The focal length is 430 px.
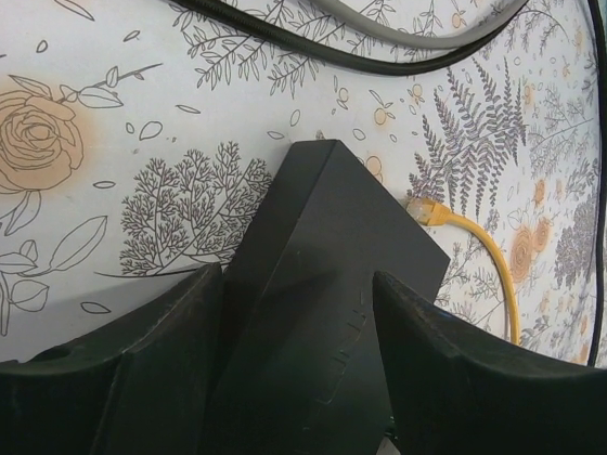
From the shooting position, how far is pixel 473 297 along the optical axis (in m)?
0.29

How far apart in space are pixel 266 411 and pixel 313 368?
0.02m

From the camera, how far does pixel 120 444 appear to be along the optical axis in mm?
68

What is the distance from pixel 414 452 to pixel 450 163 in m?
0.19

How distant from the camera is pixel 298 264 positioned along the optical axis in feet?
0.47

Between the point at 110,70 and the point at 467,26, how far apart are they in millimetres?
211

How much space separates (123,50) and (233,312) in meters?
0.09

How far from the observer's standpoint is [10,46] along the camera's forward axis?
0.11m

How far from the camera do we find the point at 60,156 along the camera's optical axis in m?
0.12

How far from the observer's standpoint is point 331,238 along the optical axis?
0.501ft

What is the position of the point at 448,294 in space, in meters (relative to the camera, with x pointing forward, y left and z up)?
(0.265, -0.090, -0.042)

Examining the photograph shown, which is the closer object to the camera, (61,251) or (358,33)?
(61,251)

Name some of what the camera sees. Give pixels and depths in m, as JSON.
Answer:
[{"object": "switch", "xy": [321, 246], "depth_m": 0.150}]

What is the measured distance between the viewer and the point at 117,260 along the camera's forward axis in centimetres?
13.1

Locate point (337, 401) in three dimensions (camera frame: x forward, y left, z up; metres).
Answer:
(0.166, -0.013, -0.068)

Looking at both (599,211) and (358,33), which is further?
(599,211)

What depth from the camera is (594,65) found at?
40.5 cm

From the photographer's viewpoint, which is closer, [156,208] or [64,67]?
[64,67]
